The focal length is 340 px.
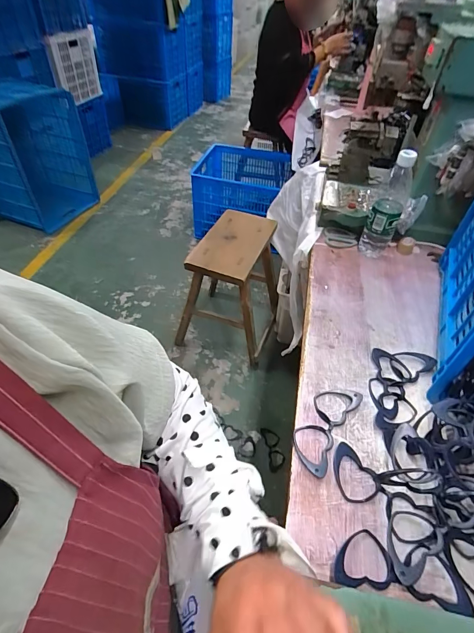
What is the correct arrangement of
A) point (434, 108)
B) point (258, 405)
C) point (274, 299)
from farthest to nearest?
point (274, 299) > point (258, 405) > point (434, 108)

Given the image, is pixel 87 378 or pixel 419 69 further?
pixel 419 69

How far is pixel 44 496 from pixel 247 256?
105.0cm

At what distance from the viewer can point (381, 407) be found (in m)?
0.52

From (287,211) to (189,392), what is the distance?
109.7 cm

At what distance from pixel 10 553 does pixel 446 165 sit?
0.89m

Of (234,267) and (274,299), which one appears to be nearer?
(234,267)

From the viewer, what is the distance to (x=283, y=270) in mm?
1432

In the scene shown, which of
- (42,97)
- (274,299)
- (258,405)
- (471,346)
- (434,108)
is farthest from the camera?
(42,97)

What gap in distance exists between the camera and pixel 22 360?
0.19 m

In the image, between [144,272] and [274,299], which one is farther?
[144,272]

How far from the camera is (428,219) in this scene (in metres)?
0.81

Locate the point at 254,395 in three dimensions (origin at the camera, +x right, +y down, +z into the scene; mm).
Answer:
(71, 318, 1350)

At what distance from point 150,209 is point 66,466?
225.2cm

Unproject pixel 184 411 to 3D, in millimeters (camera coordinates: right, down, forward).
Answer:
(-54, 100, 351)

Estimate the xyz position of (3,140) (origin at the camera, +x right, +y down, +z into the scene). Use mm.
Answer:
(-1135, -854, 1661)

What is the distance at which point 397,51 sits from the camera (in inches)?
29.44

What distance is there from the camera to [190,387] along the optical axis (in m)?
0.37

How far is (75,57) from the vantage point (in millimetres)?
2100

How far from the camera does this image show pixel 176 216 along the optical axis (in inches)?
86.62

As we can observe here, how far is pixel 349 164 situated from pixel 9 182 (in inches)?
69.25

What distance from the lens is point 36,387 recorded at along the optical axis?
0.643ft

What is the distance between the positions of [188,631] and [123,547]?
334 millimetres
